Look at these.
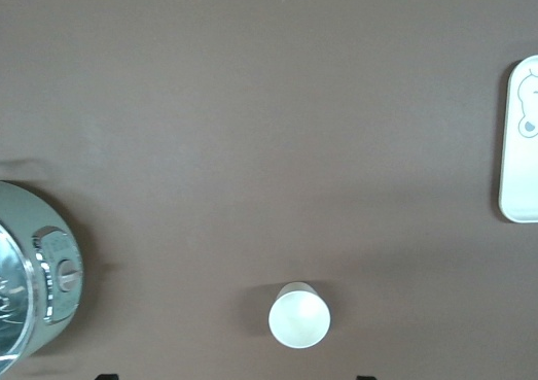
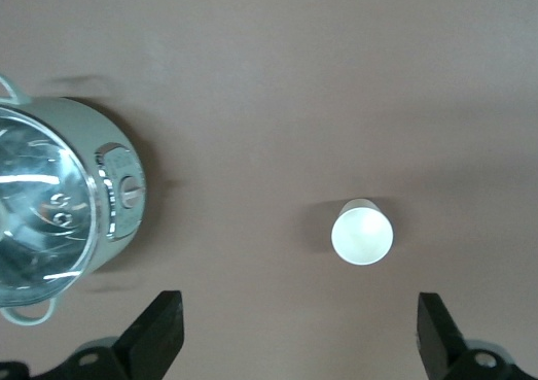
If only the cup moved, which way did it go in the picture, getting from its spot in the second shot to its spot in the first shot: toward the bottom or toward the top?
Toward the bottom.

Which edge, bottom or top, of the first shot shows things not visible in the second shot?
Top.

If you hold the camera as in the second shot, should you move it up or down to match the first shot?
Up.

